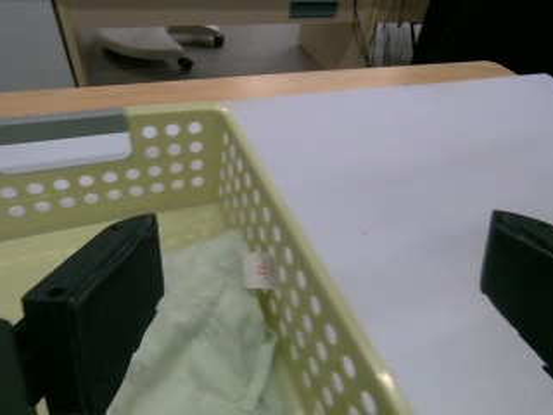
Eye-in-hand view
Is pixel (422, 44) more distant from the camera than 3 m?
nope
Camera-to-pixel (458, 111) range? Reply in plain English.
Somewhere near 0.475 m.
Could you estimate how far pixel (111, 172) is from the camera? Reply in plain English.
About 0.257 m.
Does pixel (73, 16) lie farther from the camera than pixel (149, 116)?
yep
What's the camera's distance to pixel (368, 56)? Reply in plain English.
It's about 1.765 m away.
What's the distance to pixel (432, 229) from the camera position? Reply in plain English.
About 0.315 m from the camera.
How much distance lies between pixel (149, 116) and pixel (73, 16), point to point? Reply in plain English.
About 1.228 m, straight-line.
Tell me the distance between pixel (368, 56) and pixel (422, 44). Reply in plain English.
Roughly 0.294 m in a straight line.
